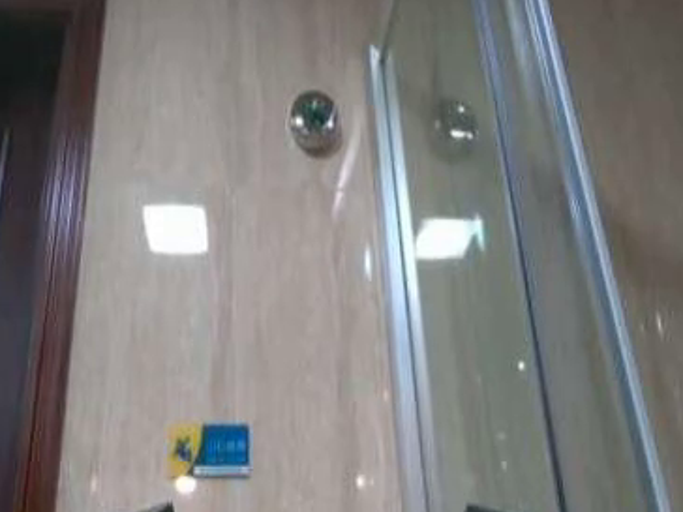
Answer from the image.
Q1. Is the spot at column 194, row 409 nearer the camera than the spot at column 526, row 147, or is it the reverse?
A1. The spot at column 526, row 147

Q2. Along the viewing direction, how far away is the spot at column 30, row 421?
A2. Approx. 91.1 cm

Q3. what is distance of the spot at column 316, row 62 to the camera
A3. Approx. 129.4 cm

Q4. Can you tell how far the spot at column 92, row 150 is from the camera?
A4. Approx. 113.0 cm

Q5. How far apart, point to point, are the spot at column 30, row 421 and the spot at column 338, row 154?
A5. Approx. 66.3 cm

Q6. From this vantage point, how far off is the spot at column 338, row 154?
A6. Approx. 121.2 cm

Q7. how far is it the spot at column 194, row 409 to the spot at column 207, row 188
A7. Approx. 32.3 cm

